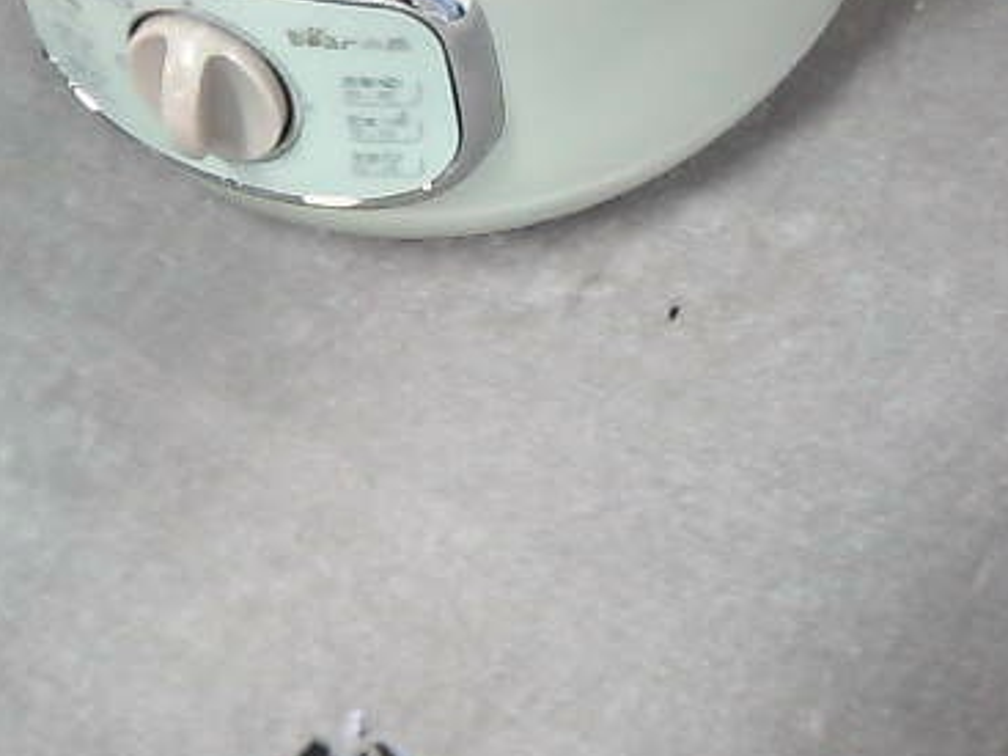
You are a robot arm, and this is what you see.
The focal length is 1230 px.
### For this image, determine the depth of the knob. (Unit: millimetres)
Somewhere near 279 mm.

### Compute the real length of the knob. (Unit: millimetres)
I'd guess 38 mm.

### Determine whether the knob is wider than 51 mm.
no

